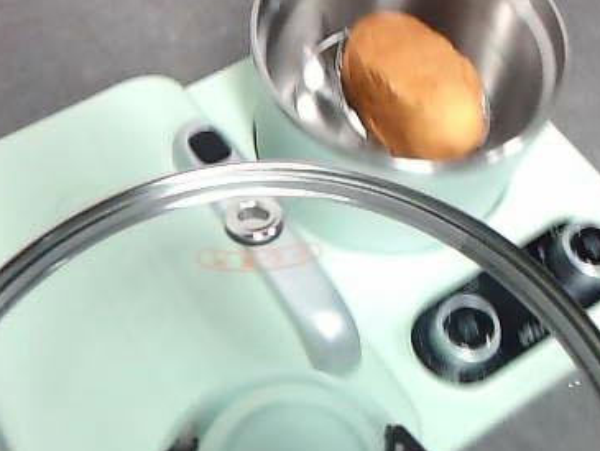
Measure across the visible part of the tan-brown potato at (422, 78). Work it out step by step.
Real span ≈ 5.9 cm
Endpoints: (370, 135), (453, 46)
Span in the image = √((453 - 370)² + (135 - 46)²) = 122 px
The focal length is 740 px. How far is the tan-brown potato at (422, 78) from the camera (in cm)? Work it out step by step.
Distance from the camera = focal length × real span / span in the image = 740 × 5.9 / 122 = 35.8 cm
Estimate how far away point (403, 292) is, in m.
0.400
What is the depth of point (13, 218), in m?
0.375
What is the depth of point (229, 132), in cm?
43.6
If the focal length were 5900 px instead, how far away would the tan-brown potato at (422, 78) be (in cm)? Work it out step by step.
Distance from the camera = focal length × real span / span in the image = 5900 × 5.9 / 122 = 285.3 cm
